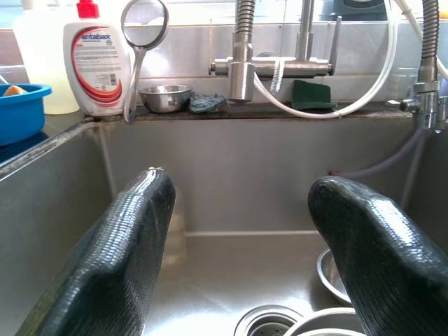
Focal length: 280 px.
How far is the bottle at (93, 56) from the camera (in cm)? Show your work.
Actual size ≈ 9.0 cm
Edges: (65, 60), (128, 53)
Size in pixels = √((128 − 65)² + (60 − 53)²) = 63 px
Distance = focal length × actual size / size in pixels = 280 × 9.0 / 63 = 40.0 cm
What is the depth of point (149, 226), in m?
0.07
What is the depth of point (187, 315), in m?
0.38
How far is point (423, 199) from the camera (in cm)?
44.3
